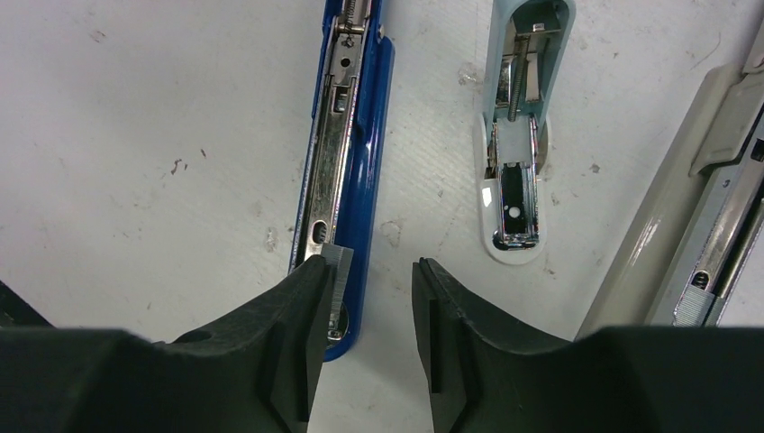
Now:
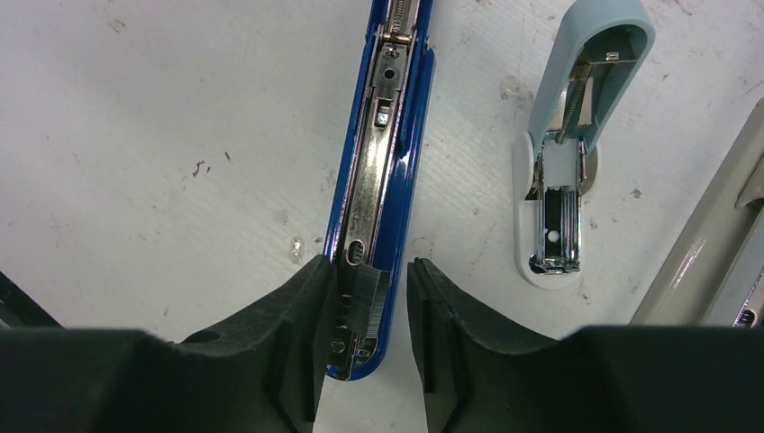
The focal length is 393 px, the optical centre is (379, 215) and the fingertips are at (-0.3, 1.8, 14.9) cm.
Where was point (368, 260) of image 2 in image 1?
[330, 238]
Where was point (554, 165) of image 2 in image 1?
[508, 142]
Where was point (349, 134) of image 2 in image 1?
[312, 124]
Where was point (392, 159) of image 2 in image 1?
[351, 142]
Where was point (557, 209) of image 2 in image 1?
[518, 188]
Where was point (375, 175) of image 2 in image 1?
[335, 158]
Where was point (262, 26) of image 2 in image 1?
[232, 29]
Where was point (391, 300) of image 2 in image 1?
[360, 280]
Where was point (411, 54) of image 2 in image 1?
[364, 42]
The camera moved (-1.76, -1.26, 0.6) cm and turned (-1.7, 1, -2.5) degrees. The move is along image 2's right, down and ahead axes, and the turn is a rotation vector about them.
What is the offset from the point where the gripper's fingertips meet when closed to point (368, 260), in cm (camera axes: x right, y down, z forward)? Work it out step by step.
In image 1: (330, 238)
Lens distortion: small
Corrected for the turn = (330, 238) rotated by (1.7, -1, 2.5) degrees = (322, 224)
Parallax in x = 322 - 368 = -46 px
Pixels from centre = 322 - 379 = -57 px
Depth = (focal length · move right - pixels from centre · move ahead) / parallax = (393 · (-1.76) - (-57) · 0.6) / (-46) = (-691.68 - (-34.2)) / (-46) = -657.48 / (-46) = 14.3 cm
Right of the camera = (x - centre x) · depth / focal length = (368 - 379) · 14.3 / 393 = -0.4 cm
Down from the camera = (y - centre y) · depth / focal length = (260 - 215) · 14.3 / 393 = 1.6 cm
Offset = (right, down, depth) - fingertips = (-0.4, 1.6, 14.3) - (-0.3, 1.8, 14.9) = (-0.1, -0.2, -0.6) cm
Between the fingers? yes
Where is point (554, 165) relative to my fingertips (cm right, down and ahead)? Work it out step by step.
In image 1: (508, 142)
Lens distortion: small
Corrected for the turn = (508, 142) rotated by (1.7, -1, 2.5) degrees = (504, 136)
Parallax in x = 504 - 554 = -50 px
Pixels from centre = 504 - 379 = 125 px
Depth = (focal length · move right - pixels from centre · move ahead) / parallax = (393 · (-1.76) - 125 · 0.6) / (-50) = (-691.68 - 75) / (-50) = -766.68 / (-50) = 15.3 cm
Right of the camera = (x - centre x) · depth / focal length = (554 - 379) · 15.3 / 393 = 6.8 cm
Down from the camera = (y - centre y) · depth / focal length = (165 - 215) · 15.3 / 393 = -1.9 cm
Offset = (right, down, depth) - fingertips = (6.8, -1.9, 15.3) - (-0.3, 1.8, 14.9) = (7.1, -3.7, 0.4) cm
Between the fingers? no
